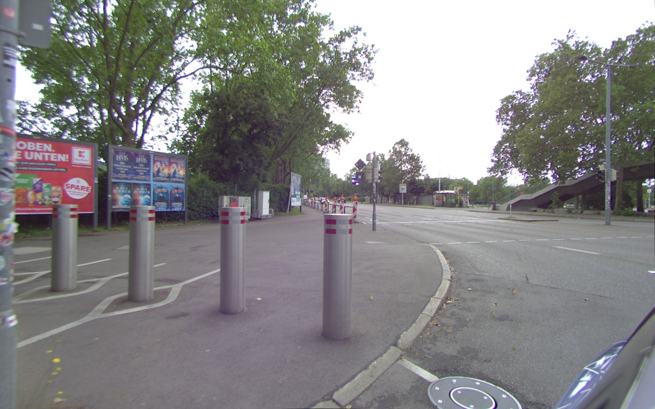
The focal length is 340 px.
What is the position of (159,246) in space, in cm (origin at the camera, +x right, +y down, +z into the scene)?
(-464, 125, 959)

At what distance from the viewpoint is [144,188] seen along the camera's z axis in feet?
50.7

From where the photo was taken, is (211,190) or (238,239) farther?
(211,190)

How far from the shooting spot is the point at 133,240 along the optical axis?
10599 mm

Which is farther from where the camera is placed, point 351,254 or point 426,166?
point 426,166

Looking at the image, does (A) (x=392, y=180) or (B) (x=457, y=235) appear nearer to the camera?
(B) (x=457, y=235)

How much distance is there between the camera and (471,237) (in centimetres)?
1289

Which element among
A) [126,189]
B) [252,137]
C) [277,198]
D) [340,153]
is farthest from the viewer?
[340,153]

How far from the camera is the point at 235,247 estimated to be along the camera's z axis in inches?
366

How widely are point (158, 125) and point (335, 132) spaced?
1889 cm

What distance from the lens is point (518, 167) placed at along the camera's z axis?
50.6m

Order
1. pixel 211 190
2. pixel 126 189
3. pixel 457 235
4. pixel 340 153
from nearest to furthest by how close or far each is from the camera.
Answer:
pixel 457 235, pixel 126 189, pixel 211 190, pixel 340 153

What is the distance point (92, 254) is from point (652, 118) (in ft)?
112

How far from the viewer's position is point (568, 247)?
9938 millimetres

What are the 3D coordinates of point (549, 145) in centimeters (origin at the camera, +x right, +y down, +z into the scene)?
(2175, -515, 3257)

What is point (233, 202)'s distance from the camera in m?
19.3

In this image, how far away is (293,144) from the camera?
86.3 feet

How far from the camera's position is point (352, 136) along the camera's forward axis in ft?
129

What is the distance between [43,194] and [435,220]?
19955mm

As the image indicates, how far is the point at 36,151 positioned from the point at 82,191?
196 centimetres

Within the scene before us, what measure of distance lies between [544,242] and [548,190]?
110 ft

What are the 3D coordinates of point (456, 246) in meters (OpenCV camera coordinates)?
(4.13, 1.37, 10.43)

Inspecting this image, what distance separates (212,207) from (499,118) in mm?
42439
